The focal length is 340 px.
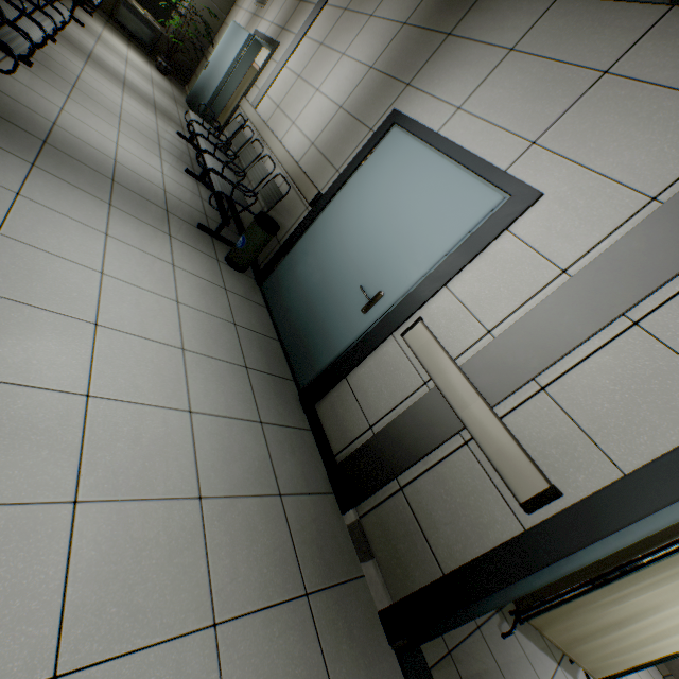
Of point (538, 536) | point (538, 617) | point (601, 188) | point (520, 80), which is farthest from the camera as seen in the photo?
point (538, 617)

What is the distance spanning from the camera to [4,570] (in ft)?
3.37

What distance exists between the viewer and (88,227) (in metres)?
2.42

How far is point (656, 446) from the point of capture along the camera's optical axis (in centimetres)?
139

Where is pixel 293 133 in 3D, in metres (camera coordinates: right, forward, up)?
(-0.60, 4.42, 2.69)

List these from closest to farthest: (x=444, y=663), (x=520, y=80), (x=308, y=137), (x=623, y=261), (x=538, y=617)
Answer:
(x=623, y=261) < (x=444, y=663) < (x=520, y=80) < (x=538, y=617) < (x=308, y=137)

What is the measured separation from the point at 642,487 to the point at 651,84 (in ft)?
6.76

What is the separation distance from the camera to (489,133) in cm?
240

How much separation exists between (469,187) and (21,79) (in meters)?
4.28

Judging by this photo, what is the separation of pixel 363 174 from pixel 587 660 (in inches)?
175

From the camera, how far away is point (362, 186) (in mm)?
3135

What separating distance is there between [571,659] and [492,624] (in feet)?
2.65

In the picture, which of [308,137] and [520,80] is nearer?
[520,80]

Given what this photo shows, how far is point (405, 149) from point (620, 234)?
6.01 feet

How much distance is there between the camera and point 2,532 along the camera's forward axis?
108 cm

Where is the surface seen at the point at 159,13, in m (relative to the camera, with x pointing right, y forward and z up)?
(-4.61, 8.70, 8.36)

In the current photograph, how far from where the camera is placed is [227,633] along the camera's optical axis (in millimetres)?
1317

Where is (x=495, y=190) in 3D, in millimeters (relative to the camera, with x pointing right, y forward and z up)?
(1025, 2225, 977)

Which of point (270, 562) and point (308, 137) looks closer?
point (270, 562)

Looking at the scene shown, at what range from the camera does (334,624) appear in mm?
1658

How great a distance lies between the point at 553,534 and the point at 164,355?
2.23 m

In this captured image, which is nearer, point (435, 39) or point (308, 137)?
point (435, 39)

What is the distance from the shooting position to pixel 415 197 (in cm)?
266
